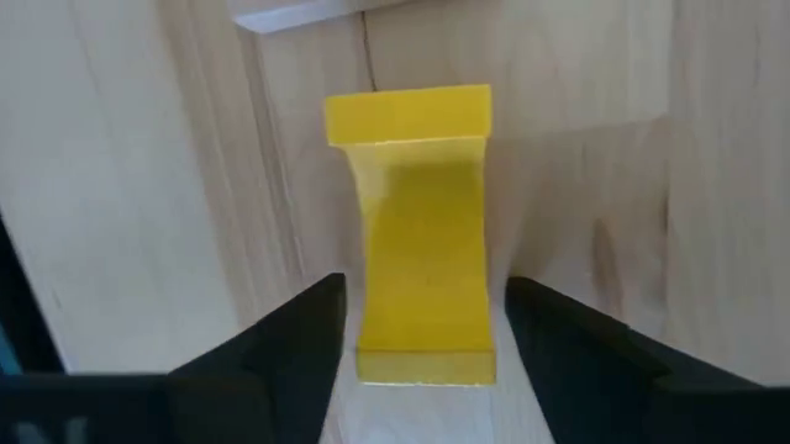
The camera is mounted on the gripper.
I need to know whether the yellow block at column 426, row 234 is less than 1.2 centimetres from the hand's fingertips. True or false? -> False
